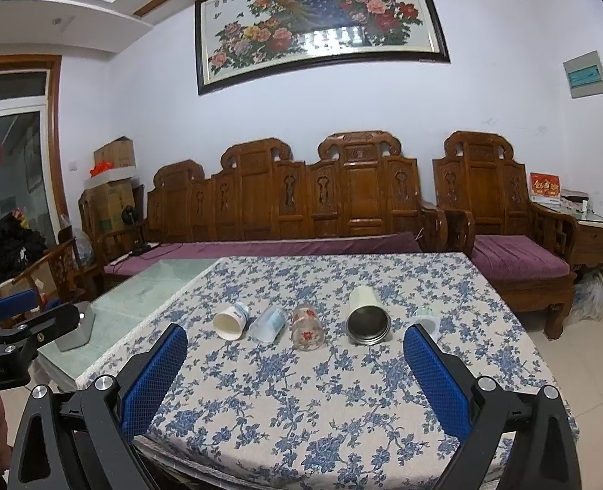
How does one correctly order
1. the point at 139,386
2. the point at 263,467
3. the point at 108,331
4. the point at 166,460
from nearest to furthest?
the point at 139,386 < the point at 263,467 < the point at 166,460 < the point at 108,331

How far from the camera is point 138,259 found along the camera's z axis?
5.260 feet

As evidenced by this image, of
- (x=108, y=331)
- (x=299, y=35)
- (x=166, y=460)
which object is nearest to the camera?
(x=166, y=460)

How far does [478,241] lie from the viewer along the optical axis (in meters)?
1.209

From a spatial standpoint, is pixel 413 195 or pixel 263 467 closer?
pixel 263 467

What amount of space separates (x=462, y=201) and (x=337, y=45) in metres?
1.286

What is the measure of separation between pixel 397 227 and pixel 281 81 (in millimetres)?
1229

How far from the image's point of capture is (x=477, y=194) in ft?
4.501

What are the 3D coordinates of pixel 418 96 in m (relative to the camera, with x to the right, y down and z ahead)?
(0.745, -0.943, 1.371)

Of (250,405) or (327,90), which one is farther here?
(327,90)

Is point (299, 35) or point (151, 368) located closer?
point (151, 368)

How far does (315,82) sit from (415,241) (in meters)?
1.182

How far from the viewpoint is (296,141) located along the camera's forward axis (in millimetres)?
1658

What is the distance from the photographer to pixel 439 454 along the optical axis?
0.235 m

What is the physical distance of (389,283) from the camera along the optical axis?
2.424 feet

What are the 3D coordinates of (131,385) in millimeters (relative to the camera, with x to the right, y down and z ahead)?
(-57, 47, 66)

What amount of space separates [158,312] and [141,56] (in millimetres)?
2495

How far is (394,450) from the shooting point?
0.262 m

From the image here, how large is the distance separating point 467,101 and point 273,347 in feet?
5.855

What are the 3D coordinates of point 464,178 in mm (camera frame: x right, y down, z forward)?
(1008, -420, 1387)

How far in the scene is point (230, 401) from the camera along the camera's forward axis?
37.8 cm

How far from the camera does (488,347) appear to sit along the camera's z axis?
16.03 inches

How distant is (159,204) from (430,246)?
202.2 centimetres
